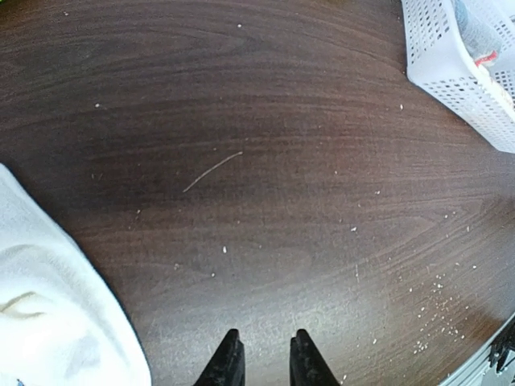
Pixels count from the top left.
Q1. Sweeping sideways from the photo's centre, which direction gets you to the white towel located at (67, 334) before you hit the edge, left or right?
A1. left

Q2. A person stands in front of the camera, facing it. Which of their hands, right or left, is nearer to the white towel located at (67, 334)?
A2. right

